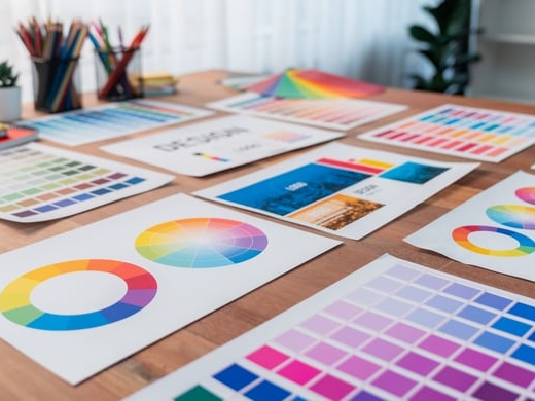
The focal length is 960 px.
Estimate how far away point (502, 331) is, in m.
0.72
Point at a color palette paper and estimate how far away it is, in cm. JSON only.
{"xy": [121, 281], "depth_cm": 80.6}
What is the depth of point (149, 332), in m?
0.73
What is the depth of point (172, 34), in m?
2.32
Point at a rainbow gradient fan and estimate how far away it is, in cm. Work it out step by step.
Pixel: (313, 85)
Endpoints: (246, 86), (384, 88)
Apparent size = √((384 - 246)² + (88 - 86)²) = 138 px
True size ≈ 23.4 cm
Depth = focal length × true size / apparent size = 960 × 23.4 / 138 = 162.8 cm
